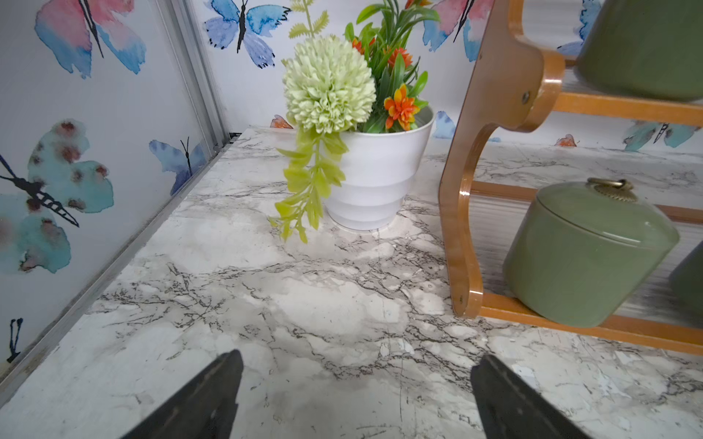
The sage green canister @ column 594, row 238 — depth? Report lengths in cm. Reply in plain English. Looking through the camera, the sage green canister @ column 594, row 238 is about 14.3 centimeters away.
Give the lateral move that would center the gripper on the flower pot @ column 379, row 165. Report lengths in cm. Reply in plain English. The left-right offset of the flower pot @ column 379, row 165 with respect to the end effector is 2.1 centimeters right.
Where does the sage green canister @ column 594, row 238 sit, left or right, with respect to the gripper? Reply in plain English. In this image, the sage green canister @ column 594, row 238 sits on the gripper's right.
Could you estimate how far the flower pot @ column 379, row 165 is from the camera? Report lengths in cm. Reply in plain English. The camera sees the flower pot @ column 379, row 165 at a depth of 21.0 centimeters.
